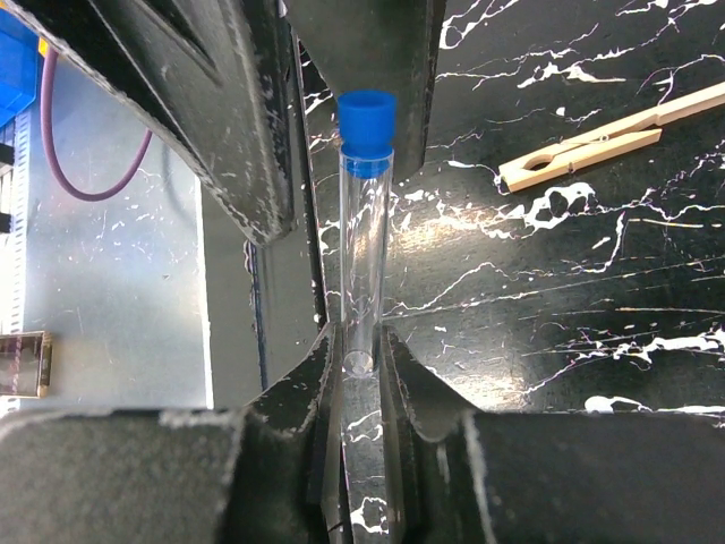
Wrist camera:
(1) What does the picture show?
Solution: A gripper holds a clear tube with a stopper above a black marble-patterned surface, with a wooden clamp lying nearby.
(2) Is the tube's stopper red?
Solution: No, it's blue.
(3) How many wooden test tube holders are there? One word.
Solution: One
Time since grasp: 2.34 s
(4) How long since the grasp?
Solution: It has been 2.34 s since the grasp.
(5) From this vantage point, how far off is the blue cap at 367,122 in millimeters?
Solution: About 93 mm.
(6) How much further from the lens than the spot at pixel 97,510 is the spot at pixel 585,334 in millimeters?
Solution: About 234 mm.
